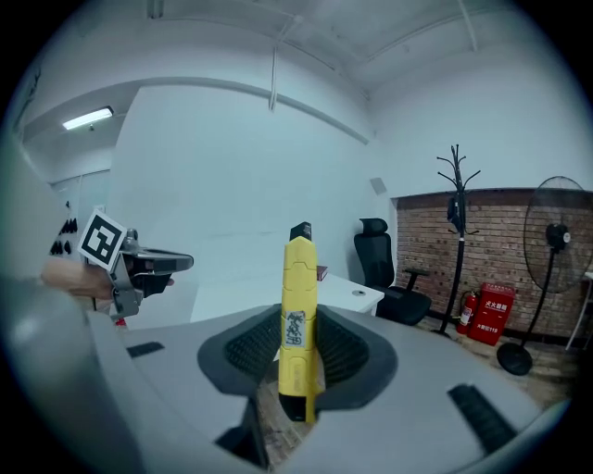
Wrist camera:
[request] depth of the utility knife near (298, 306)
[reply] That's 3.9in.
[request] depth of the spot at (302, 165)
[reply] That's 41.8in.
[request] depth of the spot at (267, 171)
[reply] That's 36.0in.
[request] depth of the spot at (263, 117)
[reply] That's 34.1in.
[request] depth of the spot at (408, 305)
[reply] That's 36.3in.
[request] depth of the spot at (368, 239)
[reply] That's 50.0in.
